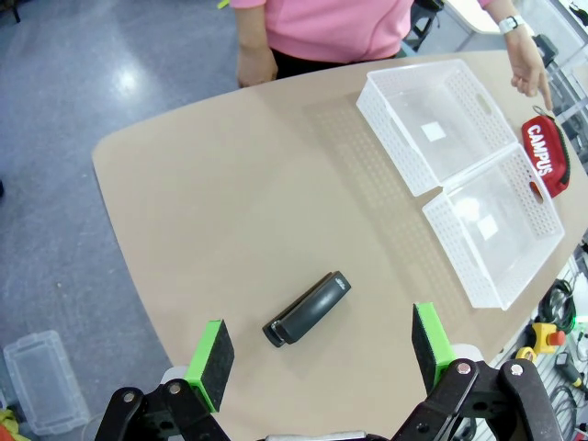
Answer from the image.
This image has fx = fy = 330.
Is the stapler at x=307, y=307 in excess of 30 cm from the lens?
Yes.
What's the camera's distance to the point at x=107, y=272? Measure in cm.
115.9
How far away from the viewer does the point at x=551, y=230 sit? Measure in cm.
54.9
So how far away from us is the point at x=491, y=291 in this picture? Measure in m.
0.435
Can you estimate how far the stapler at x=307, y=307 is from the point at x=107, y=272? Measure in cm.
108.3
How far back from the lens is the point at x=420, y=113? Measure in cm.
59.2
